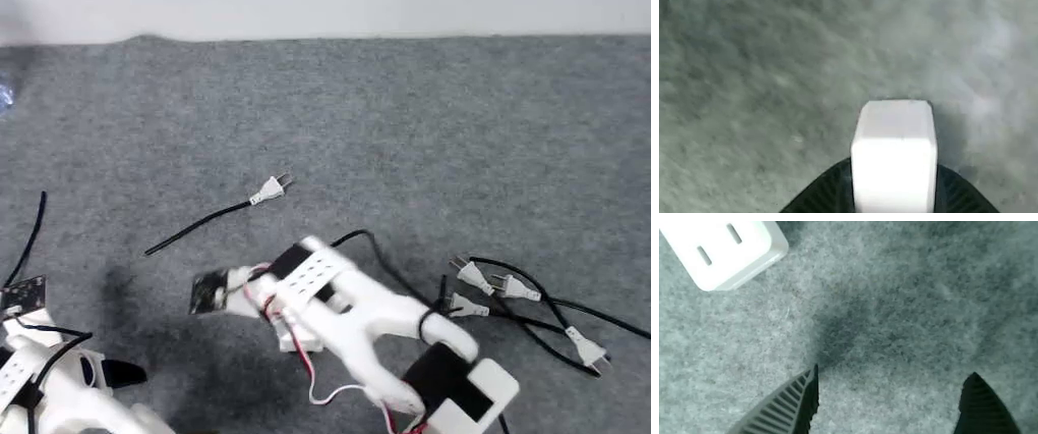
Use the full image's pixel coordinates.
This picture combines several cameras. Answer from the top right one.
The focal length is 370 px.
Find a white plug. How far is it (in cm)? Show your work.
Position in the image: (893, 203)
Opposite edges: (853, 191), (934, 191)
Apparent size = 934 - 853 = 81 px
True size ~ 2.3 cm
Depth = focal length * true size / apparent size = 370 * 2.3 / 81 = 10.5 cm
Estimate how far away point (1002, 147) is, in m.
0.122
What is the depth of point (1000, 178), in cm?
12.8
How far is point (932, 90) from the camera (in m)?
0.114
